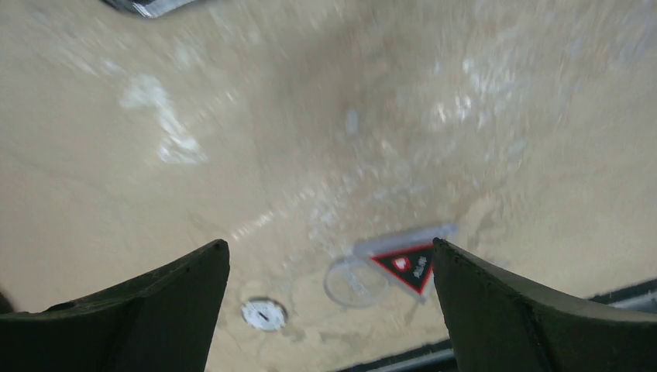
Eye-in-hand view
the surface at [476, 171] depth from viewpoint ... 20.7 centimetres
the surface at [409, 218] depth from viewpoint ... 22.8 centimetres
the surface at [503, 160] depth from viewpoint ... 20.2 centimetres
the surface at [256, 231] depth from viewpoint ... 24.5 centimetres
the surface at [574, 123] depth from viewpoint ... 18.7 centimetres
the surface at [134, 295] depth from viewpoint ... 8.1 centimetres
